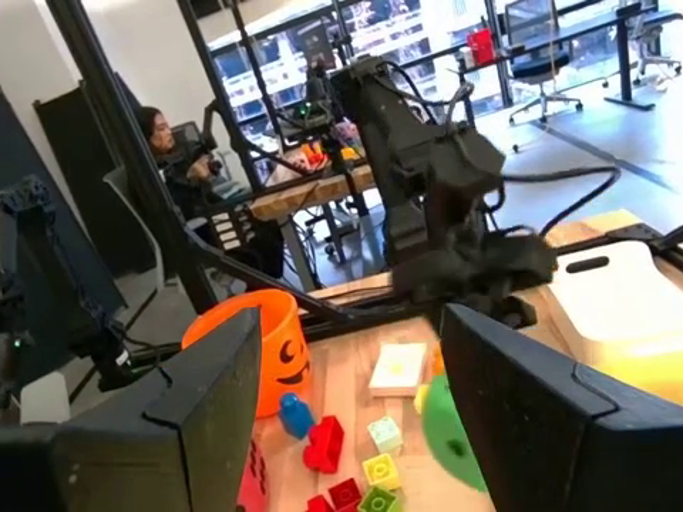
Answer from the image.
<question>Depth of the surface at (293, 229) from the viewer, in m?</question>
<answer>1.85</answer>
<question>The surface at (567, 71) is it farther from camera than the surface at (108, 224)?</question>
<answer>Yes.</answer>
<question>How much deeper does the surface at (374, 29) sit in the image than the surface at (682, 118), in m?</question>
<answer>0.65</answer>
